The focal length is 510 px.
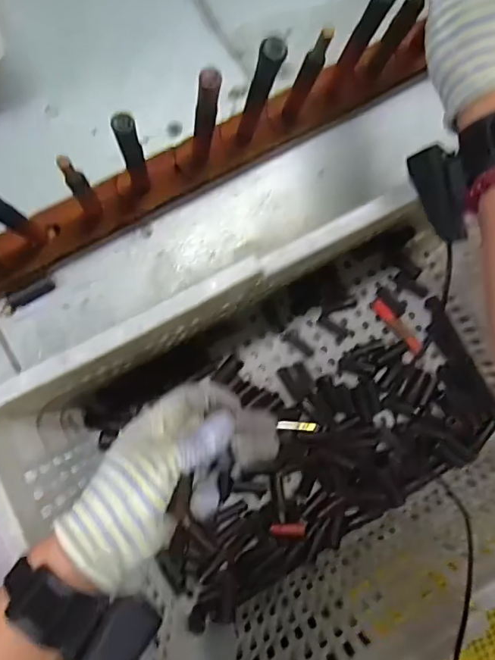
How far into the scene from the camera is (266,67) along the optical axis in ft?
1.275

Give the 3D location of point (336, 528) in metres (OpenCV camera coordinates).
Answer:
(0.112, 0.249, 0.640)

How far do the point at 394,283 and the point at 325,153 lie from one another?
0.768 ft

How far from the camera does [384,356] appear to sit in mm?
675

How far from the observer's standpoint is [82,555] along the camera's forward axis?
312 millimetres

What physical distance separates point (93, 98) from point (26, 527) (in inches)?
17.08

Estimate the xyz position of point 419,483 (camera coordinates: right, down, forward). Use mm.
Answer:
(225, 201, 671)

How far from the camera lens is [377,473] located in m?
0.635

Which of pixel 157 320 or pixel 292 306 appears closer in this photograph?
pixel 157 320

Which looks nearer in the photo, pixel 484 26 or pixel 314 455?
pixel 484 26

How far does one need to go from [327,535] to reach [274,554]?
0.229 ft

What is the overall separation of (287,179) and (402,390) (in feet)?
1.086

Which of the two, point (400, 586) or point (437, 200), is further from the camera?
point (400, 586)

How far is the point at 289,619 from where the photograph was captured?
540 millimetres

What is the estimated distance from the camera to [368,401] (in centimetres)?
67.1

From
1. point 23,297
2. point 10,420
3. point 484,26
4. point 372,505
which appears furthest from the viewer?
point 372,505

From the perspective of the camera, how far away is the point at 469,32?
0.329m

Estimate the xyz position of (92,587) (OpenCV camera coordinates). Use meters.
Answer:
(-0.098, 0.162, 0.318)

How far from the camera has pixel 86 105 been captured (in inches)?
21.37

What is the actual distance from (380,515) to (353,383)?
0.167 meters

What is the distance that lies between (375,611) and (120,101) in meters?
0.580

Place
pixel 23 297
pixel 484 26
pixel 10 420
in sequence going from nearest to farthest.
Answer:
pixel 484 26 < pixel 10 420 < pixel 23 297

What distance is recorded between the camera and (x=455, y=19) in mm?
334
